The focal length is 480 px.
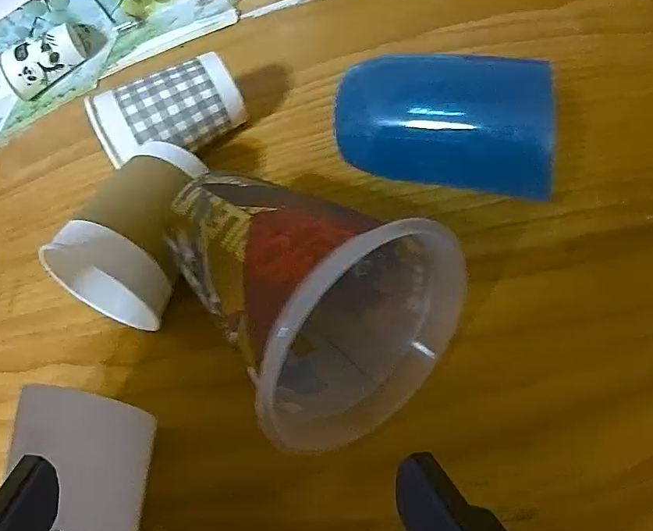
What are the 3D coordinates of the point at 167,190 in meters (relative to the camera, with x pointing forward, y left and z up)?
(0.221, 0.075, 0.037)

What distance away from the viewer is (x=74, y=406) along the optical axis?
14.6 centimetres

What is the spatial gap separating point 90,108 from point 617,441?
30.8 cm

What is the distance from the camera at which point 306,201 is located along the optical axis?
16.8 cm

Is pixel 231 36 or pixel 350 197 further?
pixel 231 36

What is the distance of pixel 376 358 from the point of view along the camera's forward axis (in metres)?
0.190

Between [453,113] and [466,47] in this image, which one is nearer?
[453,113]

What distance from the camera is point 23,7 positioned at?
40.0cm

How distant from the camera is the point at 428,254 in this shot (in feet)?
0.534

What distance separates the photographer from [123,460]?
153 mm

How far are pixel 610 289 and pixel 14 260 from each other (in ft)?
1.250

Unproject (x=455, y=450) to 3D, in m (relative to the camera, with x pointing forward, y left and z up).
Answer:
(0.172, -0.052, -0.068)

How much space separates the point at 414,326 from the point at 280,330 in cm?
7.7

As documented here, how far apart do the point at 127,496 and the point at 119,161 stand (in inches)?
7.23

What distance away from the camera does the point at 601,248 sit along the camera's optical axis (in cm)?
19.7

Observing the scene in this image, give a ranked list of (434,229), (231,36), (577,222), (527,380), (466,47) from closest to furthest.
(434,229), (527,380), (577,222), (466,47), (231,36)

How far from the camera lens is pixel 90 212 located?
0.673ft

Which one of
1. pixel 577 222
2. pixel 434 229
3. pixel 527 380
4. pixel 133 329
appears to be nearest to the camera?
pixel 434 229

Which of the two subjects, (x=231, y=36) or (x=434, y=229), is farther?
(x=231, y=36)

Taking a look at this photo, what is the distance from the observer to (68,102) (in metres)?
0.414

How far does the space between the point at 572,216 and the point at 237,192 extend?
154mm

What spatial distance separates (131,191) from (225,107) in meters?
0.087

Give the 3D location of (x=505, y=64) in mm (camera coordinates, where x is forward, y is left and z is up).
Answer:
(190, -82, 89)
